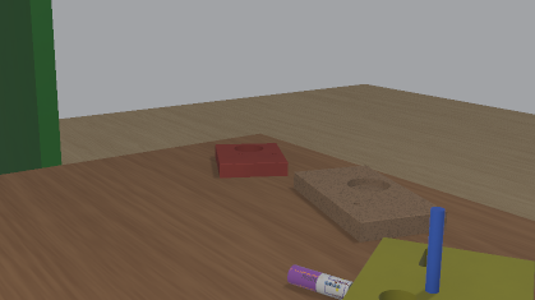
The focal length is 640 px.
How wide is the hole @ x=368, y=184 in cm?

4.4cm.

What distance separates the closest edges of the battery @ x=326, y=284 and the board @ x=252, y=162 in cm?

26.7cm.

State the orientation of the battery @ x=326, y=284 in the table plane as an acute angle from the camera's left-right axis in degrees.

36 degrees.

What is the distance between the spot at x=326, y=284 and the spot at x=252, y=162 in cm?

30.2cm.

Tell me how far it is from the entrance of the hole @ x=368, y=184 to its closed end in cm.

0.8cm.

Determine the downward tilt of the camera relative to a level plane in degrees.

15 degrees.

